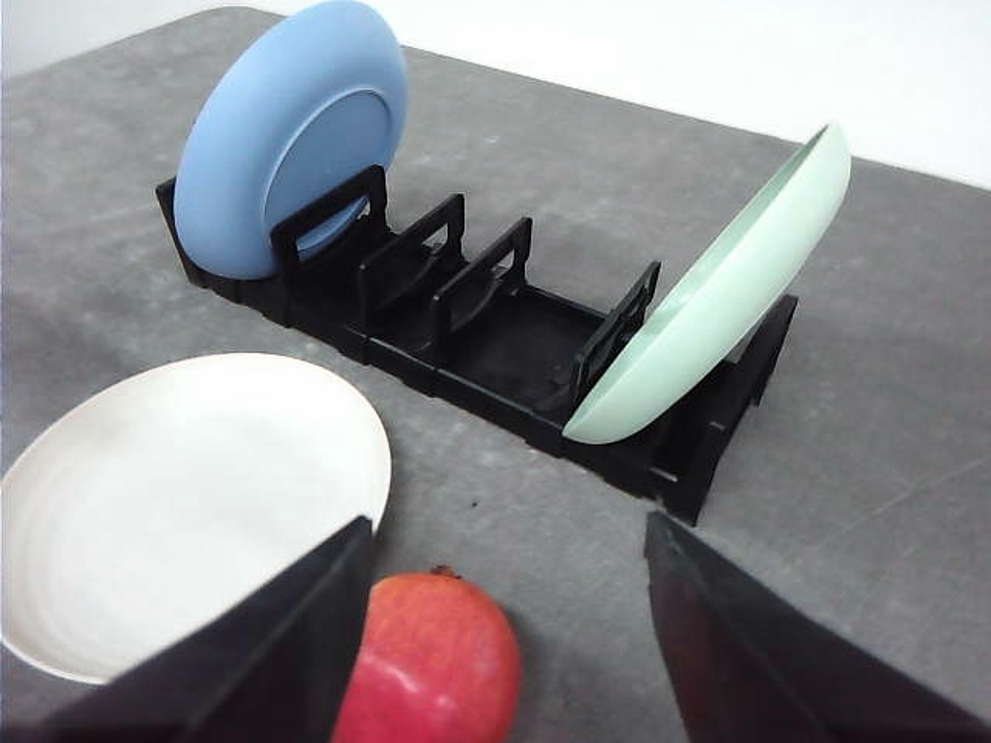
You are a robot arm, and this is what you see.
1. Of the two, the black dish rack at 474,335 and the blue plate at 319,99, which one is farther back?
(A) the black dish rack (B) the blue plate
(A) the black dish rack
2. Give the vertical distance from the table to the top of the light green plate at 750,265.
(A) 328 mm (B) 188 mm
(B) 188 mm
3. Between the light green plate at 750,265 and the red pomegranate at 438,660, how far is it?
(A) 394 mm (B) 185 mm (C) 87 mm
(B) 185 mm
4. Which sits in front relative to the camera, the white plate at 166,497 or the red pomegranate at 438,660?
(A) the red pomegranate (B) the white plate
(A) the red pomegranate
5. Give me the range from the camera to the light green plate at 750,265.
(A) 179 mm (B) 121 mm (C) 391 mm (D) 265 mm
(D) 265 mm
